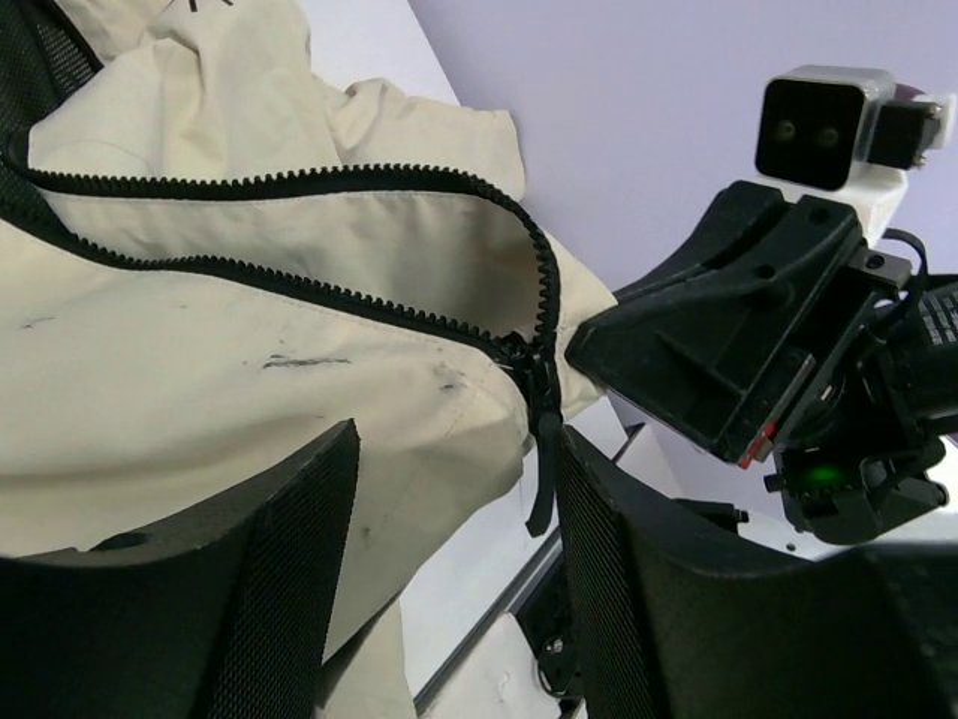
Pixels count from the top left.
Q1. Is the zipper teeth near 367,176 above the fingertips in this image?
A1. Yes.

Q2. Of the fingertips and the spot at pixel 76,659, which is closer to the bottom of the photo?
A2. The spot at pixel 76,659.

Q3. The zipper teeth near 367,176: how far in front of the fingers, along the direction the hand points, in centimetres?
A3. 9.5 centimetres.

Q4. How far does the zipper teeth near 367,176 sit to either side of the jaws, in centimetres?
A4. Left: 3.3 centimetres.

